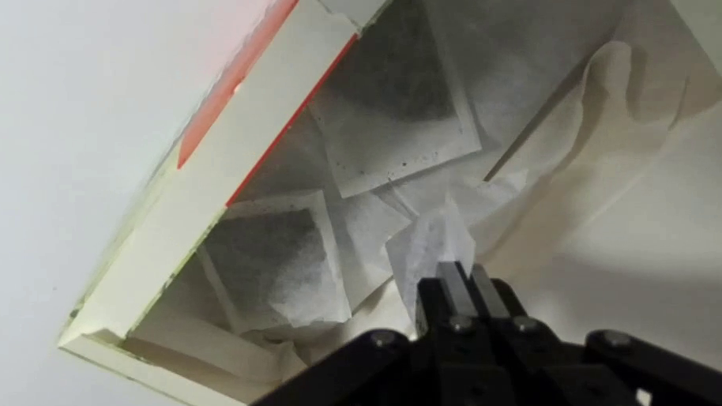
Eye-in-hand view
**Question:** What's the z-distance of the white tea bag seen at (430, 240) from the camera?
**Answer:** Somewhere near 18.3 cm.

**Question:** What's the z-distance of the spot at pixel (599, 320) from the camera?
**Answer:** Somewhere near 25.3 cm.

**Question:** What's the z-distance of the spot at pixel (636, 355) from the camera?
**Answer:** Somewhere near 11.7 cm.

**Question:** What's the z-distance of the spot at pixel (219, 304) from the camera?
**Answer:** Somewhere near 29.9 cm.

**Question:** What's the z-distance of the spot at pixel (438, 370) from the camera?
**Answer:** Somewhere near 11.0 cm.

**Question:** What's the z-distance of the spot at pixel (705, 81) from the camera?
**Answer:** Somewhere near 21.8 cm.

